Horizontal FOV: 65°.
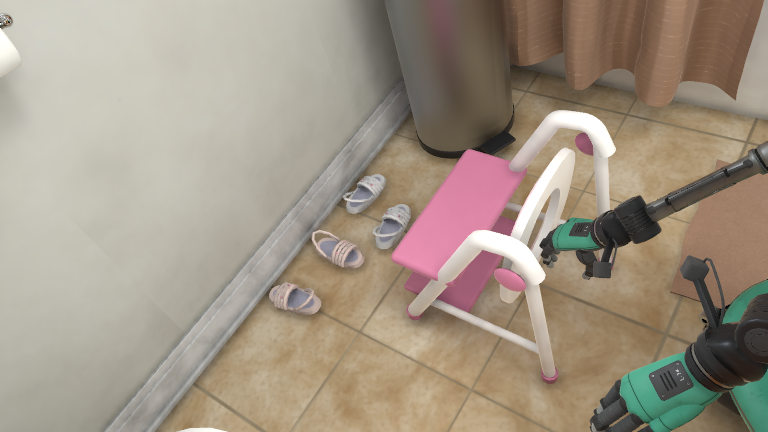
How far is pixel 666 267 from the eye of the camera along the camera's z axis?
138.8 centimetres

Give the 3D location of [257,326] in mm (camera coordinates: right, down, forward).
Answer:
(-321, 280, 1538)

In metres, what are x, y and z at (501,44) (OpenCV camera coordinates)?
(0.298, -0.435, 1.537)

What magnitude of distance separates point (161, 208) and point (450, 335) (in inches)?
27.43

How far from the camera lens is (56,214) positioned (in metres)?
1.071

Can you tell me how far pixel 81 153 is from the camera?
107.4cm

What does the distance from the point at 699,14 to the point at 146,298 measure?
139.0cm

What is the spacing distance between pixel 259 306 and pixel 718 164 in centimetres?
122.3

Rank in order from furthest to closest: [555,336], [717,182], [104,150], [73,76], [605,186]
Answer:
1. [555,336]
2. [605,186]
3. [104,150]
4. [73,76]
5. [717,182]

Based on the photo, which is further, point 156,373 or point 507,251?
point 156,373

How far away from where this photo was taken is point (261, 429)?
136.2 centimetres

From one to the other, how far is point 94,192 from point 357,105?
793mm

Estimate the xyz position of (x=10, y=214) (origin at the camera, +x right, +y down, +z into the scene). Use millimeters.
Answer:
(-619, -2, 1005)

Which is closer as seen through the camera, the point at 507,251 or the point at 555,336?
the point at 507,251

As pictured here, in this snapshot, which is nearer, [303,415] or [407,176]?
[303,415]

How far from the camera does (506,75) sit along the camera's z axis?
5.334 ft

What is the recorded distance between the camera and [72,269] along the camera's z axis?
3.715 feet

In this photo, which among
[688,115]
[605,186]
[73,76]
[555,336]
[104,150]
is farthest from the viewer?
[688,115]

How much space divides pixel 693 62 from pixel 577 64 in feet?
0.897

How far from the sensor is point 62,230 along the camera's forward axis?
3.578ft

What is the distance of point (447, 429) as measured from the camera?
4.167 feet

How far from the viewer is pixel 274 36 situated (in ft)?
4.475

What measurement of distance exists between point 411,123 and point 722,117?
0.861 m
